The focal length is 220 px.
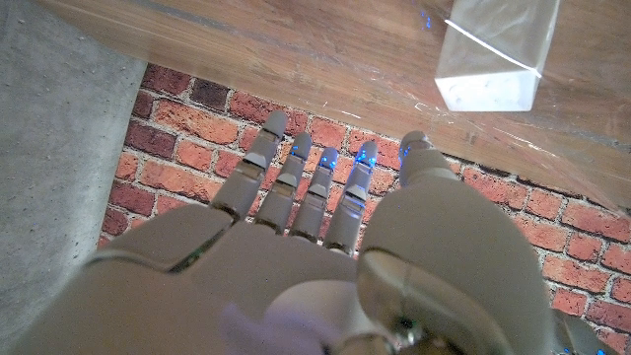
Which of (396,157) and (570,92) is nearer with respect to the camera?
(570,92)

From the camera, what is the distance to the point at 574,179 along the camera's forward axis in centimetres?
45.6

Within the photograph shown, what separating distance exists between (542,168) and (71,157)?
991 millimetres

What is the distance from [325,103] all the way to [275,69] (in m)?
0.119

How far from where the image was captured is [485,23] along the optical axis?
12.3 cm

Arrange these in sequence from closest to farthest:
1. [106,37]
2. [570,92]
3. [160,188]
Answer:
[570,92] < [106,37] < [160,188]

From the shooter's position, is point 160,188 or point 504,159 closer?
point 504,159

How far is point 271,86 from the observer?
0.427m

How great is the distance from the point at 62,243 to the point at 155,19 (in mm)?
543

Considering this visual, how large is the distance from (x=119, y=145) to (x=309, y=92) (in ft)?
1.574

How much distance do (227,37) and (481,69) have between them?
0.299m

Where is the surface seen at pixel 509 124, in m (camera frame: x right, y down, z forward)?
(0.262, -0.077, 0.303)

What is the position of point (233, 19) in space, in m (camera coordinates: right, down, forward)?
(-0.098, -0.173, 0.247)

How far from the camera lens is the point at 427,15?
0.555 feet

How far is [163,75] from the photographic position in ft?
1.695

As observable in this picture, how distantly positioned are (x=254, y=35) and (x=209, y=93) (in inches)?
12.40

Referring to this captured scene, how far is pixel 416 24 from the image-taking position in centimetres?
18.1

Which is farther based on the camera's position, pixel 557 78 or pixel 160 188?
pixel 160 188

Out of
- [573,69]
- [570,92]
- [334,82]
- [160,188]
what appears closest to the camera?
[573,69]

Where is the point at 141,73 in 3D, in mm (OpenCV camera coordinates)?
(-421, -243, 518)

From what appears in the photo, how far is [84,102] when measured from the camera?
0.476m

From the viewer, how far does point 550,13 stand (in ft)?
0.384

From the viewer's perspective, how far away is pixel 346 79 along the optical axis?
0.311m
